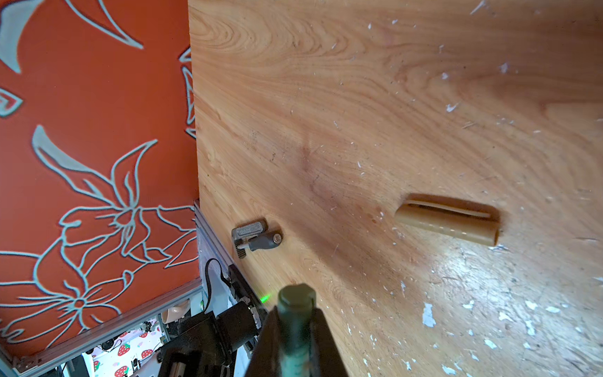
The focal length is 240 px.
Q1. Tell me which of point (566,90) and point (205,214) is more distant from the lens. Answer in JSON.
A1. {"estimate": "point (205,214)"}

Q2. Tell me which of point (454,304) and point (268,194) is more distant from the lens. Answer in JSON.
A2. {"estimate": "point (268,194)"}

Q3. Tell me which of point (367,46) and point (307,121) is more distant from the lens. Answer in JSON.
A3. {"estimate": "point (307,121)"}

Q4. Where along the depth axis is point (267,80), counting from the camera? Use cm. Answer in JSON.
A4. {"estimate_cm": 26.9}

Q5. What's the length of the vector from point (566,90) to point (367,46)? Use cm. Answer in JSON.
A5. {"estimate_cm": 11.2}

